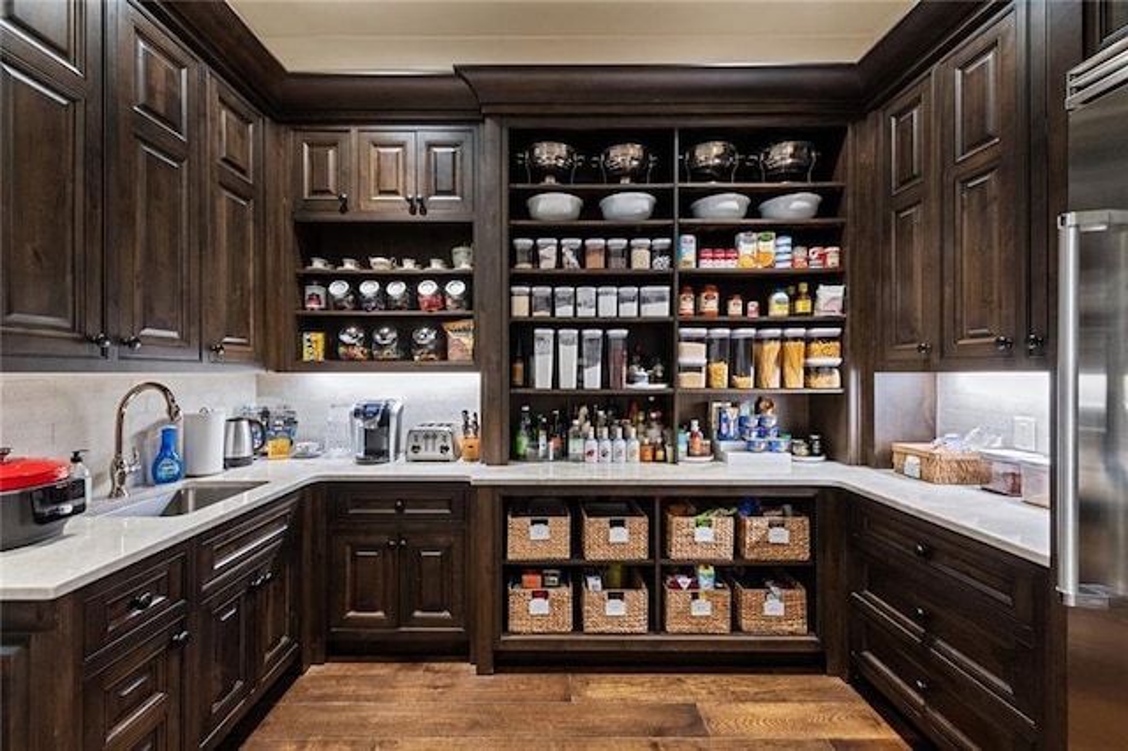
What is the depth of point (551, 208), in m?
2.83
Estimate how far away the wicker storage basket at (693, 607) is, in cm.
255.3
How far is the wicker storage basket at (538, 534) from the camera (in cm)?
257.8
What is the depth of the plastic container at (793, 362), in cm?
286.9
